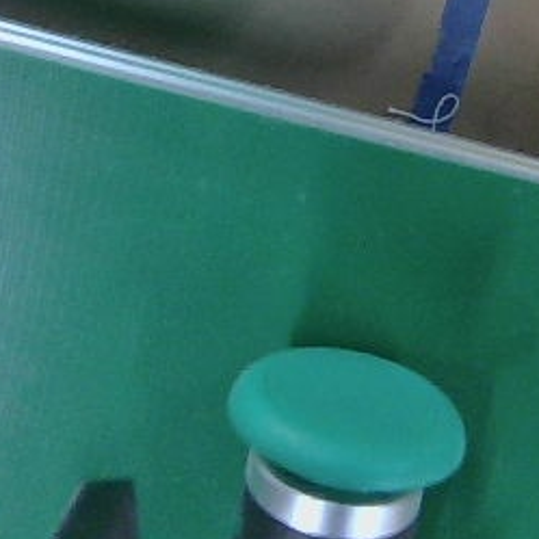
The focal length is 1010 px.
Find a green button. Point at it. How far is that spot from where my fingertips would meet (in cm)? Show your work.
Where the fingertips would meet: at (435, 494), depth ≈ 16.0 cm
Green button: at (349, 423), depth ≈ 16.0 cm
Ahead = object depth − fingertip depth = 16.0 − 16.0 = 0.0 cm
Right of the fingertips ≈ -1.4 cm
Down from the fingertips ≈ -1.1 cm
Total distance = √(ahead² + right² + down²) = √(0.0² + (-1.4)² + (-1.1)²) = 1.8 cm
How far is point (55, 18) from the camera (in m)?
0.238
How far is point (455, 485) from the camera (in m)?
0.183
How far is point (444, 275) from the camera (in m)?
0.176
